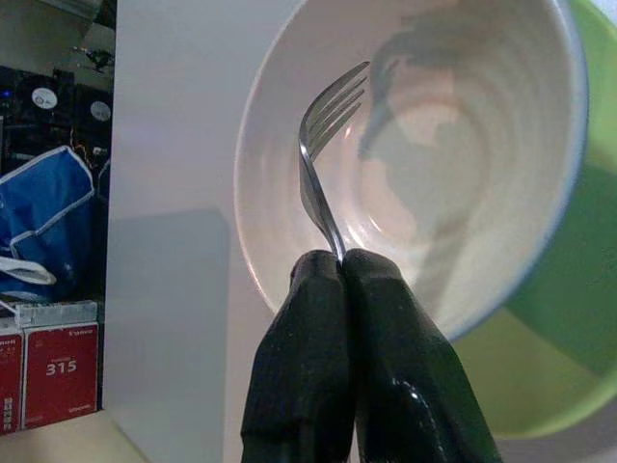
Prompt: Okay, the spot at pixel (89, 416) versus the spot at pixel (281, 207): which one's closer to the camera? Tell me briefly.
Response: Should be the spot at pixel (281, 207).

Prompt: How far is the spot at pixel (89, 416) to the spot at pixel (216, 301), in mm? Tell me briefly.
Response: Around 474 millimetres.

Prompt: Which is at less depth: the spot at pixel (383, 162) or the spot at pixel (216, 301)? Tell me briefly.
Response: the spot at pixel (383, 162)

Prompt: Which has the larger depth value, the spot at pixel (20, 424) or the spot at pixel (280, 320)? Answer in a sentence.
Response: It's the spot at pixel (20, 424).

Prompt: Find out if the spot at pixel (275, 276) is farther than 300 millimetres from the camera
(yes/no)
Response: no

